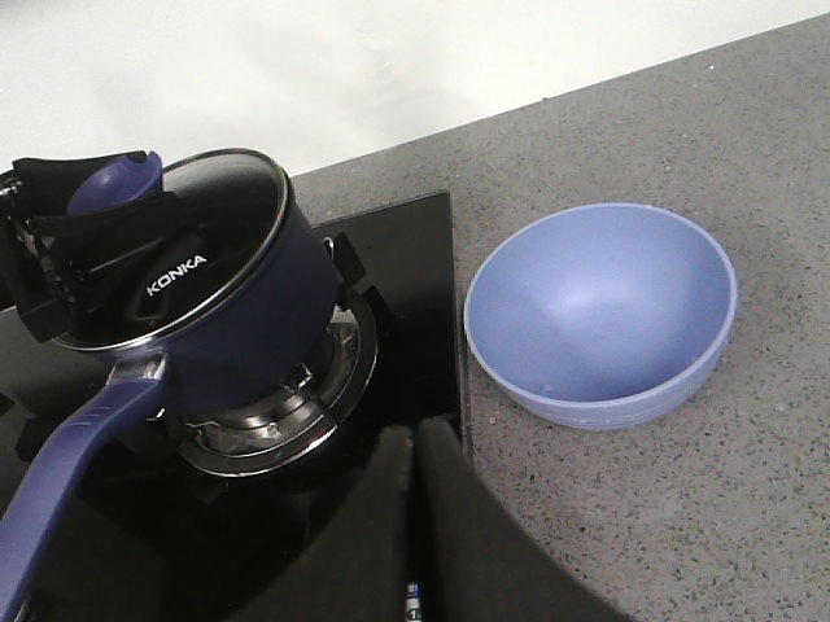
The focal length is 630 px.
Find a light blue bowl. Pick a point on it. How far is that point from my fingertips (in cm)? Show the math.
Where the fingertips would meet: pixel (423, 469), depth ~ 11.7 cm
Light blue bowl: pixel (601, 311), depth ~ 43.0 cm
Forward = object depth - fingertip depth = 43.0 - 11.7 = 31.3 cm
Right of the fingertips ~ 12.2 cm
Down from the fingertips ~ -2.2 cm
Straight-line distance = sqrt(forward**2 + right**2 + down**2) = sqrt(31.3**2 + 12.2**2 + (-2.2)**2) = 33.7 cm
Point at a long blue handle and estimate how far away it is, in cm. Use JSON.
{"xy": [125, 402], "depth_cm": 32.9}
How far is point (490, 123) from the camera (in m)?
0.634
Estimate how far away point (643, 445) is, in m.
0.371
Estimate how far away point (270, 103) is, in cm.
62.9
